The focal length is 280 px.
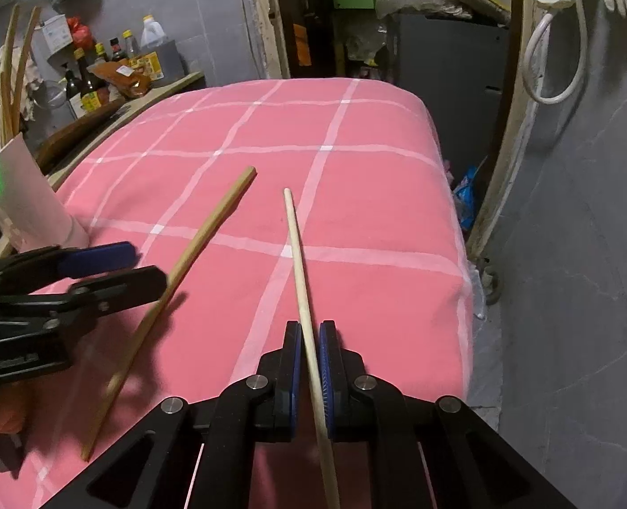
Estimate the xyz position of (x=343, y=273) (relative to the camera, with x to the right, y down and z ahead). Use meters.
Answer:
(0.016, 0.010, 0.147)

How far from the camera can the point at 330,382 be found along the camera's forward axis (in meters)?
0.079

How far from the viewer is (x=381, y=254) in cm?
15.3

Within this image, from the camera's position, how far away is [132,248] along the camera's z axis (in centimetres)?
16.5

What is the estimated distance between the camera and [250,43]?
22.97 inches

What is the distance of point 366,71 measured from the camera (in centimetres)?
138.9

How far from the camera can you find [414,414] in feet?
0.213

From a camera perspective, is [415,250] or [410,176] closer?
[415,250]

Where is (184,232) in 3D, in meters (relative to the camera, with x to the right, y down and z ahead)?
(-0.092, -0.016, 0.181)

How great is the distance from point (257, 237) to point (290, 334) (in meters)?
0.080

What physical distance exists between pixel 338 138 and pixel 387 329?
0.173 meters

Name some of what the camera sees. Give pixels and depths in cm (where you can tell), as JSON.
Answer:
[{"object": "white utensil holder", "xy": [33, 197]}, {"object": "thick chopstick", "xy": [206, 237], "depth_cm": 17.4}, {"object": "thin pale chopstick", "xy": [298, 250], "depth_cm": 15.6}]

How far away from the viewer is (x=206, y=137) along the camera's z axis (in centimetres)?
26.7

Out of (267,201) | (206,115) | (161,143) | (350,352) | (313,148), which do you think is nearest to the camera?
(350,352)

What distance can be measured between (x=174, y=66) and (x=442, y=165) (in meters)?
0.806

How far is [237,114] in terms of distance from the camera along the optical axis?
0.289 meters

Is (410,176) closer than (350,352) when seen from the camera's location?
No

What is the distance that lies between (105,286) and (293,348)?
9.3cm
